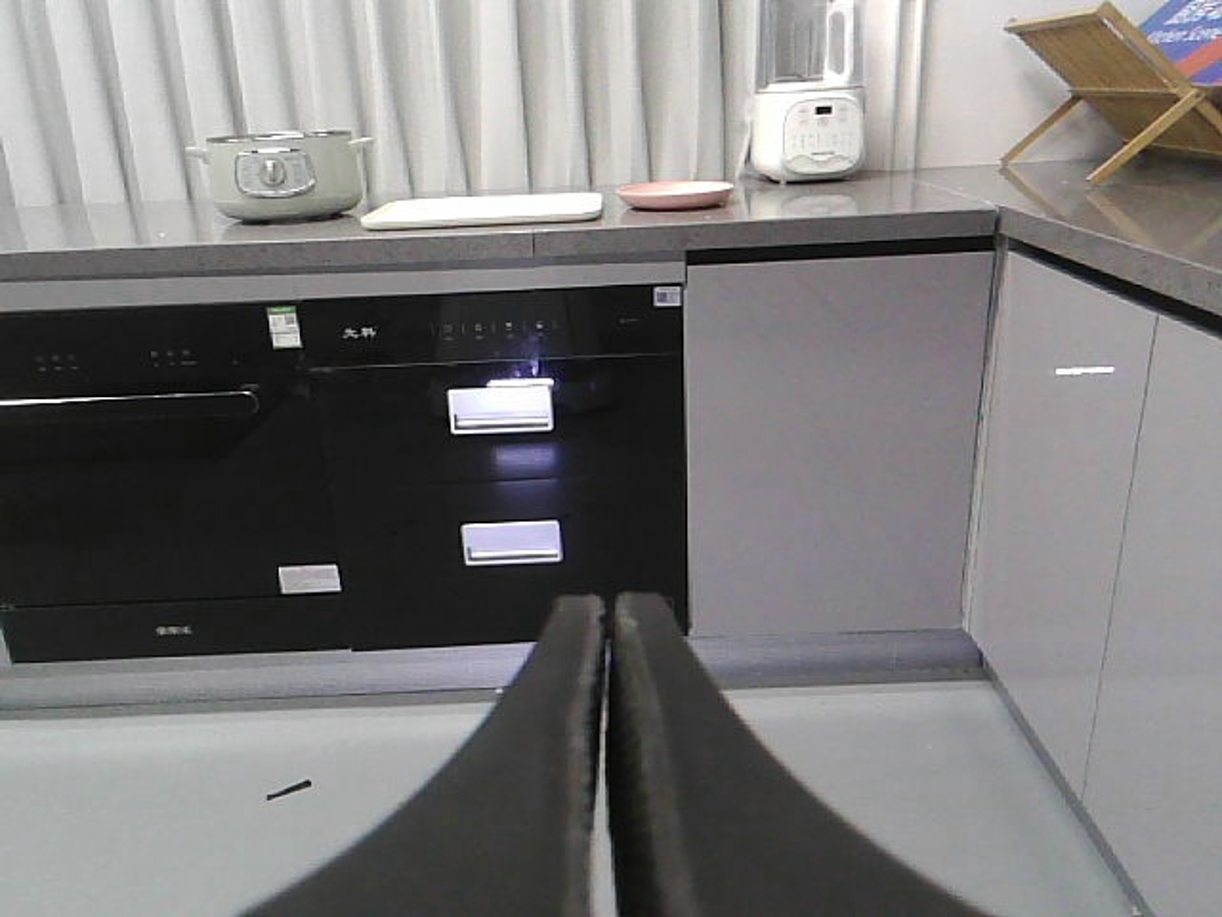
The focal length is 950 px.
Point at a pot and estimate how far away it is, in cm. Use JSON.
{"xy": [287, 172], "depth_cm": 153.5}
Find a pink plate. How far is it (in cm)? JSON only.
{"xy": [694, 199], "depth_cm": 152.0}
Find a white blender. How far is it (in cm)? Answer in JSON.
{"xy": [808, 123], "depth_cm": 175.9}
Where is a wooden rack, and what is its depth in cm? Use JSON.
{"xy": [1110, 65], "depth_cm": 159.7}
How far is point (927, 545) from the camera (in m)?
1.61
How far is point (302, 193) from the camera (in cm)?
155.6
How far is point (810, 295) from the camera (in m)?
1.45
